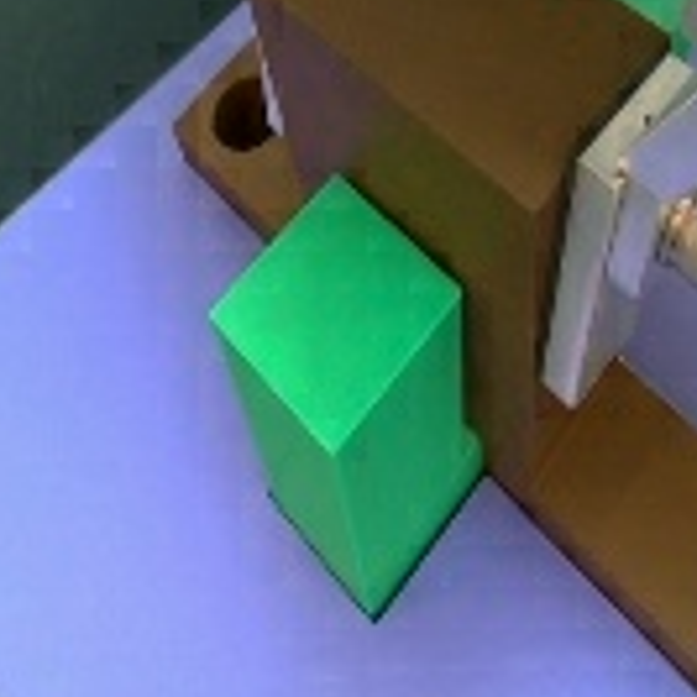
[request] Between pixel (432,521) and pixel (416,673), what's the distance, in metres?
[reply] 0.023 m
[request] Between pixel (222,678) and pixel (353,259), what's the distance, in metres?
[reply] 0.072 m
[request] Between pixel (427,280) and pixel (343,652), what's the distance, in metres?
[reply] 0.064 m
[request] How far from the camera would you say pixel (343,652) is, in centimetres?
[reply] 16.4 cm
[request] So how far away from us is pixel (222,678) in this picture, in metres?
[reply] 0.165 m
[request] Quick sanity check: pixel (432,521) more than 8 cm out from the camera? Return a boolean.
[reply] true
